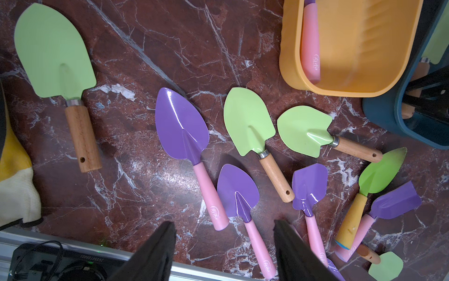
**Question:** What direction, left or right, puts the gripper in line with the yellow tub near (367, 29)?
a. left
b. right
**Answer:** b

**Question:** Must the jaws be moved left so they line up with the purple shovel near (181, 128)?
a. Yes
b. No
**Answer:** a

**Question:** Looking at this photo, what's the depth of the yellow tub near (367, 29)?
a. 43.5 cm
b. 24.6 cm
**Answer:** b

**Question:** Homework: given the wrist camera view, must the robot's hand move up or down to point directly at the yellow tub near (367, 29)?
a. down
b. up
**Answer:** b

